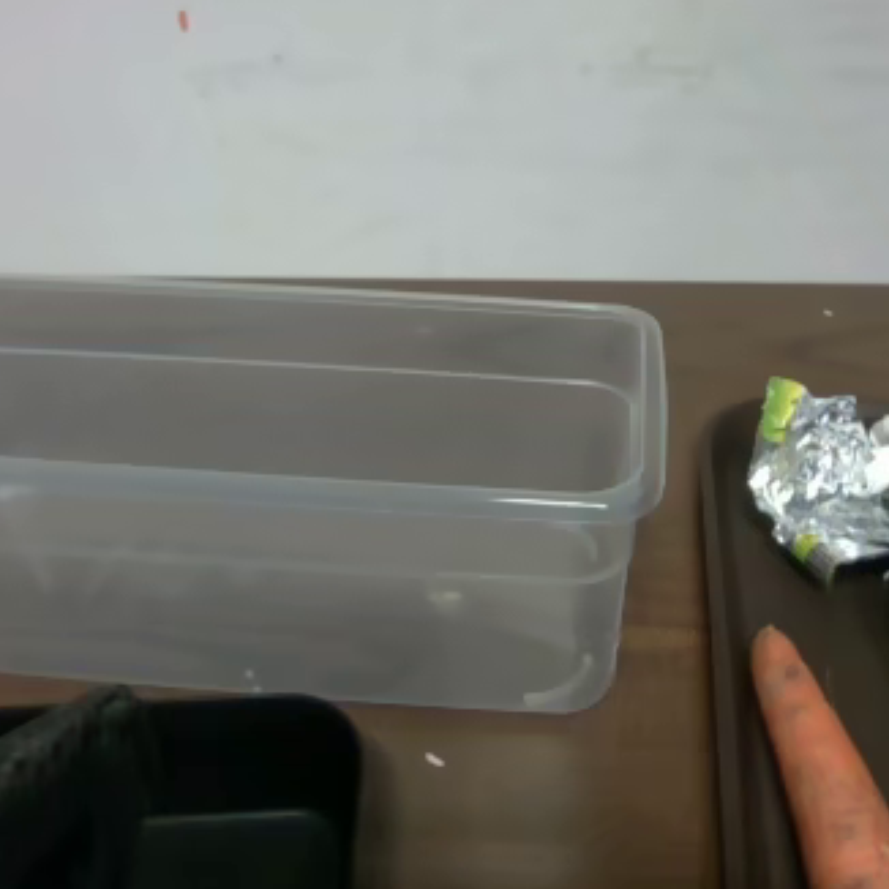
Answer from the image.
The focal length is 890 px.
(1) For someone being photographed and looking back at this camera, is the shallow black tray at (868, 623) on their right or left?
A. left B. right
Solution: A
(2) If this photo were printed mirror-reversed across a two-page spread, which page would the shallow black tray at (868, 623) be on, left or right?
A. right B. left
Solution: B
